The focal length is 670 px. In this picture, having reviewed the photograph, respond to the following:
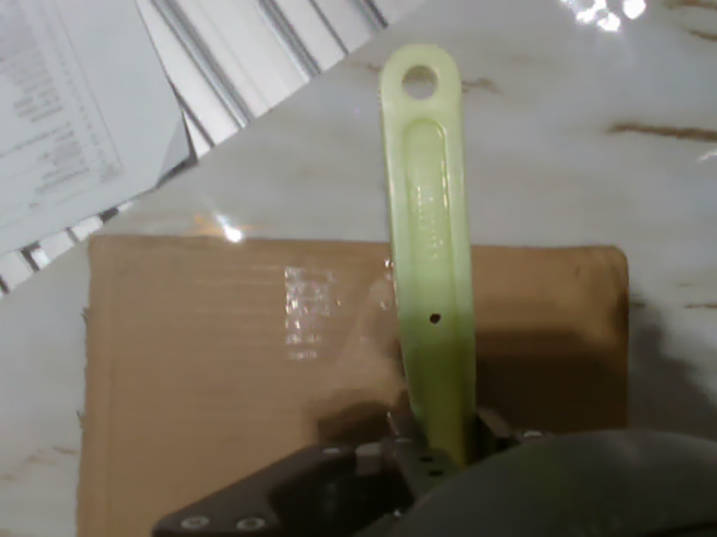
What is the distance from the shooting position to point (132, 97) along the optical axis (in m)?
0.365

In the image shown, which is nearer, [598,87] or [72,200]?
[72,200]

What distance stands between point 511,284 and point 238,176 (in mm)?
160

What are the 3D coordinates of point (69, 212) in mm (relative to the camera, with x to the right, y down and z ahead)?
(-157, -30, 360)

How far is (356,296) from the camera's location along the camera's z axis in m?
0.363

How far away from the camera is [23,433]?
0.351 metres

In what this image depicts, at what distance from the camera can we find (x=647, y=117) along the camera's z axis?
0.386m

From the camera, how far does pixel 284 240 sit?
0.363 meters

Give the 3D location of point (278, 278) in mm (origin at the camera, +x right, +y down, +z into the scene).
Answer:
(-43, 5, 361)

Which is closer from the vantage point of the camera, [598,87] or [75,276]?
[75,276]

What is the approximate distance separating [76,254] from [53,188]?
0.038 meters

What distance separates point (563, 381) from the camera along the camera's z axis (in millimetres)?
370

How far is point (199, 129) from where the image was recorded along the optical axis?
36.9 cm

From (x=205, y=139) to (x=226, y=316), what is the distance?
0.099m

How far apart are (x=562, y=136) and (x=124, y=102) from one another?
0.794 ft

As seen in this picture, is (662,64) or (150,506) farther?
(662,64)

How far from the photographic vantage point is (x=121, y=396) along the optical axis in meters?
0.352

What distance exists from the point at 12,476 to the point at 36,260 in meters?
0.115

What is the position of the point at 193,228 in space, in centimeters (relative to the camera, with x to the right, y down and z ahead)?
(-9.0, -2.2, 36.4)

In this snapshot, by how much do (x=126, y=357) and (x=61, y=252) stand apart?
0.222 feet

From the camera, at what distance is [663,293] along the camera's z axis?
381 millimetres
